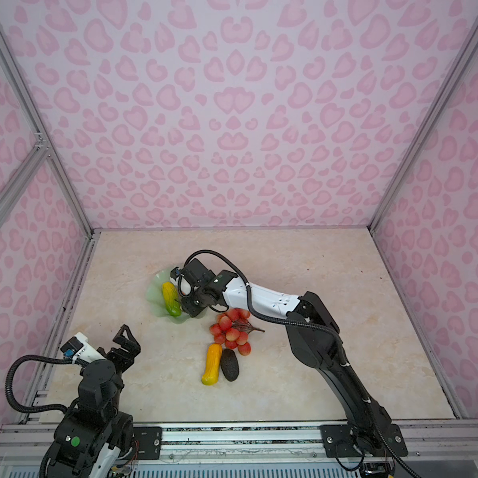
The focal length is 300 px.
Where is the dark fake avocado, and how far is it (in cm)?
(228, 356), 86.8 cm
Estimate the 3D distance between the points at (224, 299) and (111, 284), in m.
0.536
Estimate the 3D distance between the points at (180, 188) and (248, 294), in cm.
62.2
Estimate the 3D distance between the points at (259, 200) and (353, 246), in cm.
42.0
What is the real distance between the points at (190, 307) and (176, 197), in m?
0.483
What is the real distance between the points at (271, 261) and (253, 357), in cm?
37.8
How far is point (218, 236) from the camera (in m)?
1.209
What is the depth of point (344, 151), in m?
1.014
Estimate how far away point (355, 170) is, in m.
1.069
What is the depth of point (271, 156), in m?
1.030
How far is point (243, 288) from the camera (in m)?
0.673
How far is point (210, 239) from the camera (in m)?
1.203
